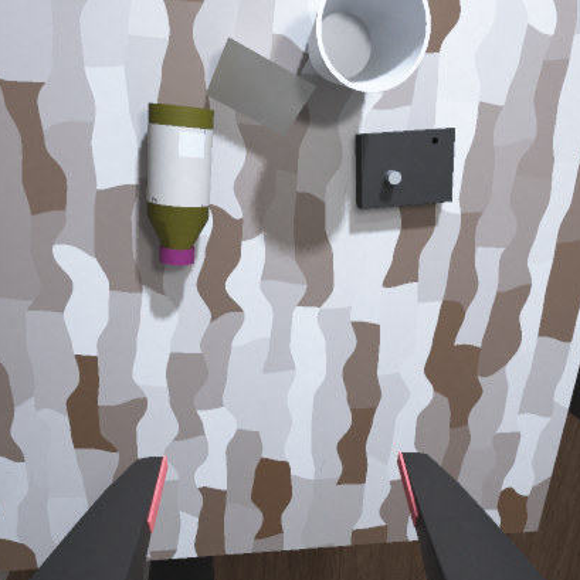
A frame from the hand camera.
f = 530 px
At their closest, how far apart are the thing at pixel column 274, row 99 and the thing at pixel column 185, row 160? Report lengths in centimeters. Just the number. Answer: 1.4
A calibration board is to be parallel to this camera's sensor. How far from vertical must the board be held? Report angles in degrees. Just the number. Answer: 71
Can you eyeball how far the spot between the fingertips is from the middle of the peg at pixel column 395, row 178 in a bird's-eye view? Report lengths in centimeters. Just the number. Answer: 15.6
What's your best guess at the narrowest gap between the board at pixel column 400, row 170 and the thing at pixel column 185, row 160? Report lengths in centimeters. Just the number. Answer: 12.8
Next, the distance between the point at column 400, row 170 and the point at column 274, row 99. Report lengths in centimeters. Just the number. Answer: 12.9
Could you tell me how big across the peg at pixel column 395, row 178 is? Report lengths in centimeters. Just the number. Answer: 1.1
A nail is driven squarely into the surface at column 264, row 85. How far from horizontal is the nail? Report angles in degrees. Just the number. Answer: 41
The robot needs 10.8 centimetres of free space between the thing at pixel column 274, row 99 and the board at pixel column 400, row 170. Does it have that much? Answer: No.
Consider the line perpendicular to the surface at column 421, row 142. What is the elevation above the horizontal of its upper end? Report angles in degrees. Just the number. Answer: 90
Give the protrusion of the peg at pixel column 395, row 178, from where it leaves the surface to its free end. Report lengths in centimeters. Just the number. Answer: 1.2
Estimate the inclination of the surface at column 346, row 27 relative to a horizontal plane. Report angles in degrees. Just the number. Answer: 0
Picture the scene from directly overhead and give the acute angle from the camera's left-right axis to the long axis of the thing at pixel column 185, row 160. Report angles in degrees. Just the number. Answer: 84
